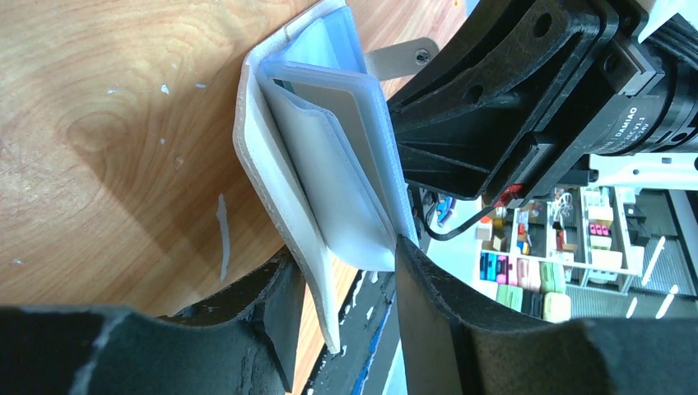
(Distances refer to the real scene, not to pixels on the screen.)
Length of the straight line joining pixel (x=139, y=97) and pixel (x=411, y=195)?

~28 cm

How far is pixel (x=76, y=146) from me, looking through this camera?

~9 cm

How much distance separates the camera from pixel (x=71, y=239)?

~9 cm

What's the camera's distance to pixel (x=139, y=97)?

~10 cm

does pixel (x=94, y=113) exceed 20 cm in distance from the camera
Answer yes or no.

no

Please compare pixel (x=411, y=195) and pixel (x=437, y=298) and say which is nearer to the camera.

pixel (x=437, y=298)

